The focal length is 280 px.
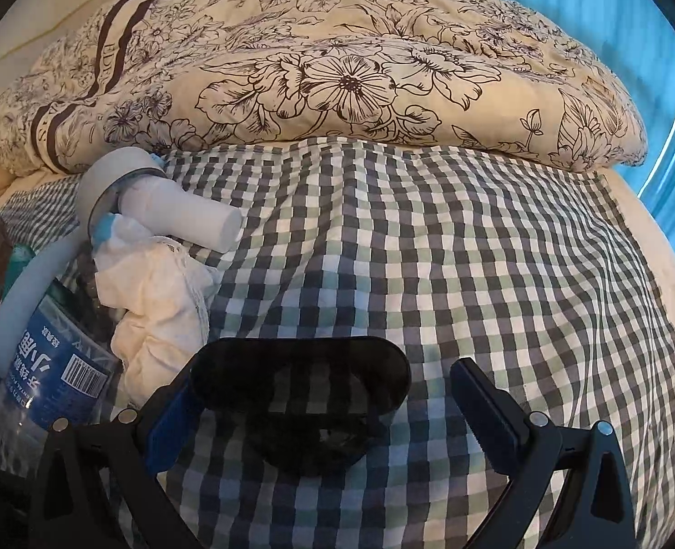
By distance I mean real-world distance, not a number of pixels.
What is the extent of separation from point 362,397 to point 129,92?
45.6 centimetres

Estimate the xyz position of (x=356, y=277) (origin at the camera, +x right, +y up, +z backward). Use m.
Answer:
(0.010, -0.002, -0.152)

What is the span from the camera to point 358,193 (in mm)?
187

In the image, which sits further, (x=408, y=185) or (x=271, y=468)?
(x=408, y=185)

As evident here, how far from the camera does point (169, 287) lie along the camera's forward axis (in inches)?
4.42

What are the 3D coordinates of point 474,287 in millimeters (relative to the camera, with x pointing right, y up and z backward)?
(80, -7, -152)

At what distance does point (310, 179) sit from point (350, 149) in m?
0.049

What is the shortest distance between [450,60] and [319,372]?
0.316m

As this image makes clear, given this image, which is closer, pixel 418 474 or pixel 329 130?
pixel 418 474

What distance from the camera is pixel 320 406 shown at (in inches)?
4.46

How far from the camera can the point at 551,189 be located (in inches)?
8.22

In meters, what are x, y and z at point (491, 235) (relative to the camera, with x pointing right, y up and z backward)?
(0.106, 0.027, -0.172)

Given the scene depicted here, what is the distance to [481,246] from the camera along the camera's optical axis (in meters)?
0.167

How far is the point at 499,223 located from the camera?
0.177 m

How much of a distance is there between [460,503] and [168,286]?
6.37 inches

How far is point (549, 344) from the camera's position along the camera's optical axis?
0.125m

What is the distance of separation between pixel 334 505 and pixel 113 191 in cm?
21.6

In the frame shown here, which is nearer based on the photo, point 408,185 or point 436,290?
point 436,290

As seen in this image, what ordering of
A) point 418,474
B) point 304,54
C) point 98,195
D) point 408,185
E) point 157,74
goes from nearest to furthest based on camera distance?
point 418,474 → point 98,195 → point 408,185 → point 304,54 → point 157,74

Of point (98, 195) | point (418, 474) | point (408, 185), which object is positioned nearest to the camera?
point (418, 474)

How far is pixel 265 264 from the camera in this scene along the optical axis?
0.164 m

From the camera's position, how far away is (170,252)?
12.0 centimetres

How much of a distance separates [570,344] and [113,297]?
247 millimetres
